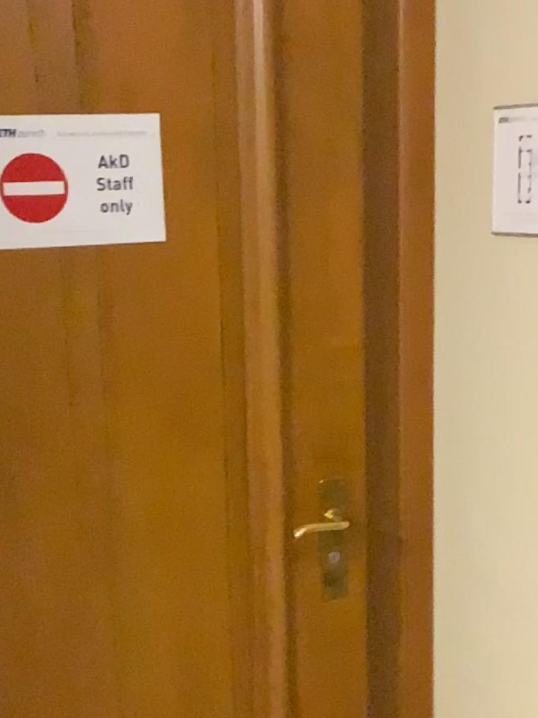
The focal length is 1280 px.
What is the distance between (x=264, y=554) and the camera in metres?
2.36

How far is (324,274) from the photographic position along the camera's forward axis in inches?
93.3

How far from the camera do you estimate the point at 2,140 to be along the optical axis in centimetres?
211

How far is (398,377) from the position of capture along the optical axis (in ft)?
7.99

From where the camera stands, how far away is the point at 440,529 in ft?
8.21

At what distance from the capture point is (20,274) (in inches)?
84.6

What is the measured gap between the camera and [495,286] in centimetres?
231

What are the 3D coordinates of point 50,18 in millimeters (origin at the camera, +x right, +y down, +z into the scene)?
(-354, -551, 2120)

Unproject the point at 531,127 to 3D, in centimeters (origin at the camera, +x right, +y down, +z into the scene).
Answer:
(44, -39, 217)

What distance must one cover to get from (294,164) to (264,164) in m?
0.07

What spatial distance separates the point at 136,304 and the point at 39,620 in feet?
1.91

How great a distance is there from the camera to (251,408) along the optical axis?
2.32 metres

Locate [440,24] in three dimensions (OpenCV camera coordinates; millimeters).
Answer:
(310, -602, 2355)

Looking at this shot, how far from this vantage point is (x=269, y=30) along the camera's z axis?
7.36 feet
